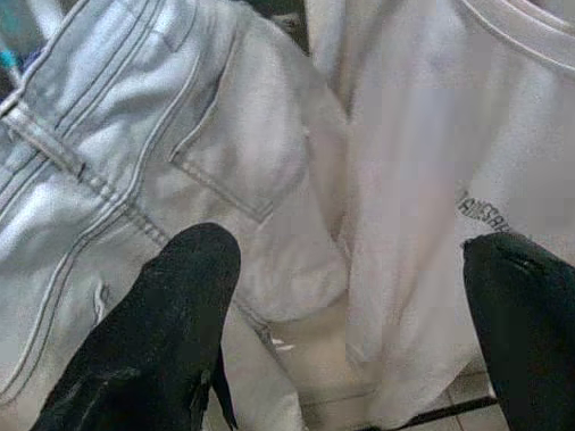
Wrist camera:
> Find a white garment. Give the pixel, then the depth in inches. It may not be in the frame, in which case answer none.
(514, 159), 15 inches
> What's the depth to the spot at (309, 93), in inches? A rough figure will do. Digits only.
19
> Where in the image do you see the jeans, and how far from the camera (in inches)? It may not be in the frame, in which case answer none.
(115, 171), 11 inches
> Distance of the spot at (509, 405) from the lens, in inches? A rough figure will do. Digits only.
3
